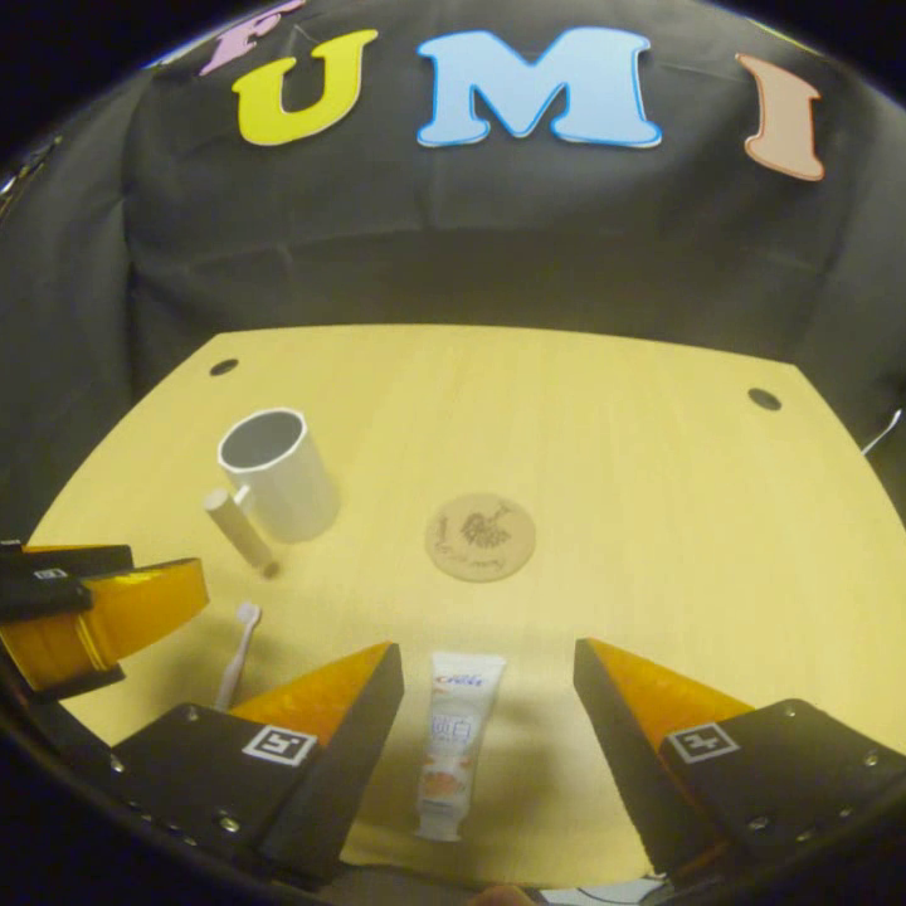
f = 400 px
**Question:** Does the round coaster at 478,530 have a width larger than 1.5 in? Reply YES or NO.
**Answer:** YES

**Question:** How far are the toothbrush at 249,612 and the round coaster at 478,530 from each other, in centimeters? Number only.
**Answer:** 20.8

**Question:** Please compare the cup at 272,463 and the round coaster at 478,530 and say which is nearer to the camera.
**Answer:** cup

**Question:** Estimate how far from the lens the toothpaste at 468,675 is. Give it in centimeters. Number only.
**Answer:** 22.5

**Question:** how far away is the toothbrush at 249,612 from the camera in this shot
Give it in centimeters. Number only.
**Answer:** 26.1

